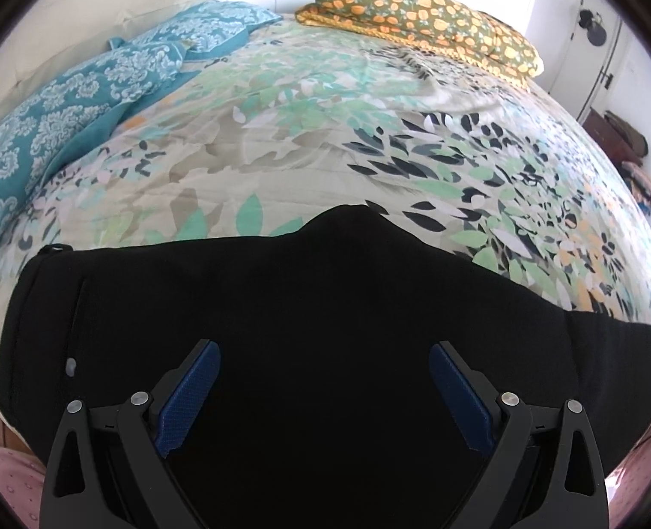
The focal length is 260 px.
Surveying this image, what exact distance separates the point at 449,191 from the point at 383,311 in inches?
7.04

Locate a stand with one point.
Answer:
(617, 134)

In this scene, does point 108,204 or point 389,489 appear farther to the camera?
point 108,204

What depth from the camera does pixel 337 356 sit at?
14.0 centimetres

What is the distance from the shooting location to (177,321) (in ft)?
0.465

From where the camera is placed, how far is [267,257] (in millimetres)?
167

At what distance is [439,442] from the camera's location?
116 mm

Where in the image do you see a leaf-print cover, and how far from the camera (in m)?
[326,147], 0.280 m

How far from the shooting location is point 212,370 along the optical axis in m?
0.106

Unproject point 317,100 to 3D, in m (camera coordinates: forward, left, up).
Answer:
(0.344, 0.011, 0.249)

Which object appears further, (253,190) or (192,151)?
(192,151)

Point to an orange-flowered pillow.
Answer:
(434, 23)

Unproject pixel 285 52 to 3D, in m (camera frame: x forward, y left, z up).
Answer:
(0.495, 0.098, 0.528)

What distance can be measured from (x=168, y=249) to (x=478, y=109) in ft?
1.869

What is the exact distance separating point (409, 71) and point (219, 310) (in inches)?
25.82

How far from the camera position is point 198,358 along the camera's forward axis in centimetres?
9.6

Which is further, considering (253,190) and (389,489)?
(253,190)

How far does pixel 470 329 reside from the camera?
0.154 metres

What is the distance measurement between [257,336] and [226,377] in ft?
0.097

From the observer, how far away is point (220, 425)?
0.375 feet
